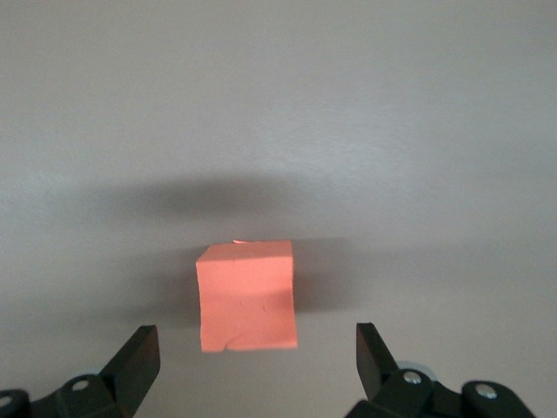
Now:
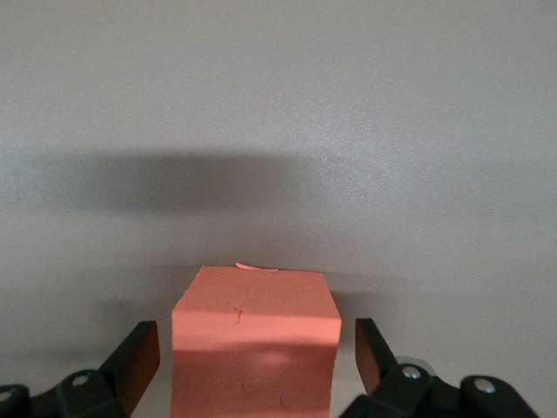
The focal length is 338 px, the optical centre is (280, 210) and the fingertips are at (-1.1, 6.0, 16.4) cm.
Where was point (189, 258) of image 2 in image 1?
[200, 241]
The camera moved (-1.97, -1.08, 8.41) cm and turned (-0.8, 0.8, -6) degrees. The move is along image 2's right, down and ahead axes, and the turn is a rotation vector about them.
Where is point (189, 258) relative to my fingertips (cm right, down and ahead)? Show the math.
Match in image 1: (200, 241)
Lens distortion: small
With the camera's turn undone = (200, 241) rotated by (0.8, -0.8, 6) degrees = (193, 228)
Parallax in y = 228 − 258 = -30 px
Pixels from centre = 228 − 210 = 18 px
Depth = (focal length × move down − pixels from centre × move ahead) ÷ parallax = (338 × (-1.08) − 18 × 8.41) ÷ (-30) = (-365.04 − 151.38) ÷ (-30) = -516.42 ÷ (-30) = 17.2 cm
Right of the camera = (x − centre x) × depth ÷ focal length = (189 − 280) × 17.2 ÷ 338 = -4.6 cm
Down from the camera = (y − centre y) × depth ÷ focal length = (258 − 210) × 17.2 ÷ 338 = 2.4 cm
From the fingertips = (right, down, depth) − fingertips = (-4.6, 2.4, 17.2) − (-1.1, 6.0, 16.4) = (-3.5, -3.6, 0.8) cm
Between the fingers? no
